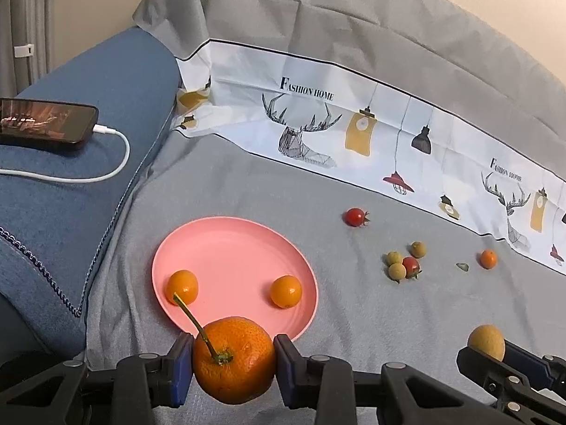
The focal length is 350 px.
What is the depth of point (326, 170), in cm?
66.2
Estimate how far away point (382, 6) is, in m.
0.564
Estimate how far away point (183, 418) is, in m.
0.307
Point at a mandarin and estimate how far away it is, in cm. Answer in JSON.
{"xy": [241, 366], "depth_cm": 12.5}
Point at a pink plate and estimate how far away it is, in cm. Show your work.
Location: (236, 249)
Endpoints: (151, 273), (316, 280)
Apparent span = sqrt((316 - 151)**2 + (280 - 273)**2) = 165 px
Physical span ~ 20.1 cm
Depth = focal length * physical span / apparent span = 350 * 20.1 / 165 = 42.6 cm
